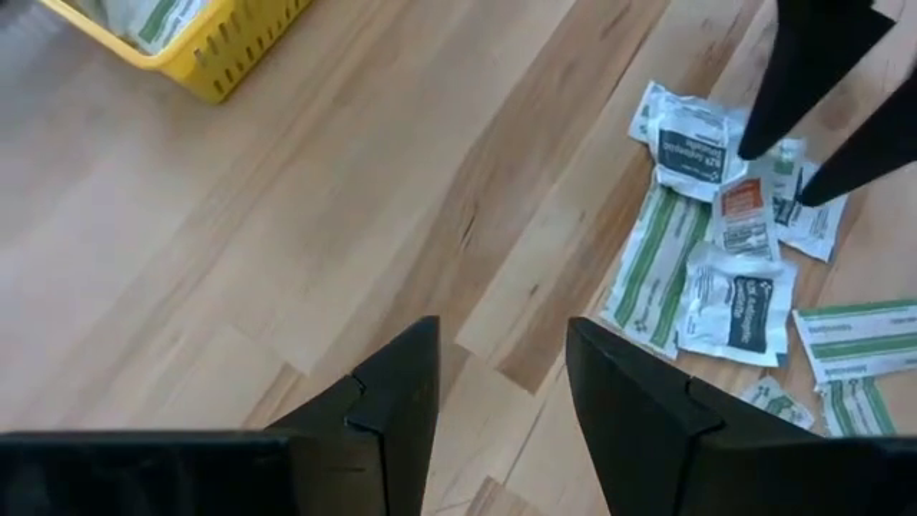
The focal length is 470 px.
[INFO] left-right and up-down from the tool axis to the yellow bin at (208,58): 115 mm to the left; 70 mm up
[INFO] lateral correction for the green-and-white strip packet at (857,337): right
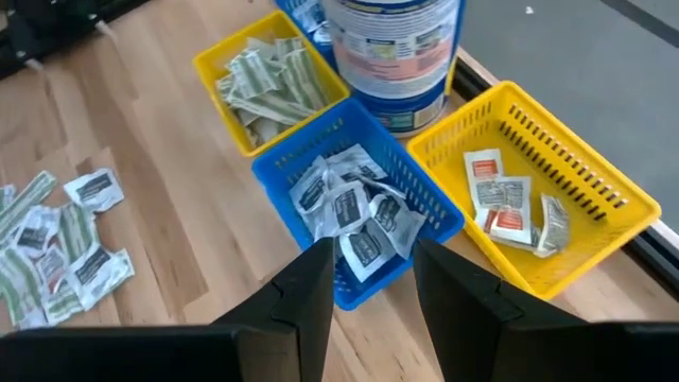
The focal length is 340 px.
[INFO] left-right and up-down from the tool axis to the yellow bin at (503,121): 137 mm to the right; 4 mm up
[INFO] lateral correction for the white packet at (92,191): left
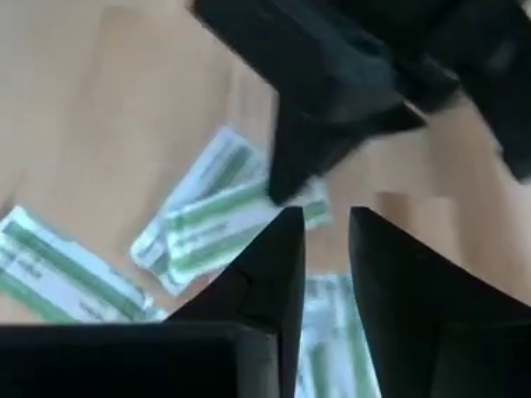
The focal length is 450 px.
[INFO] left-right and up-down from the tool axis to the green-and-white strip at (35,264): 131 mm to the left; 73 mm down
